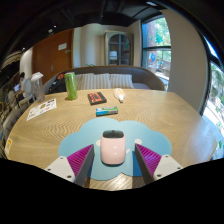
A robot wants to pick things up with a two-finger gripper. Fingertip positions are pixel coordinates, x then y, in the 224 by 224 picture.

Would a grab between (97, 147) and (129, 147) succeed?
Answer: Yes

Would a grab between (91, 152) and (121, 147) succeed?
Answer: No

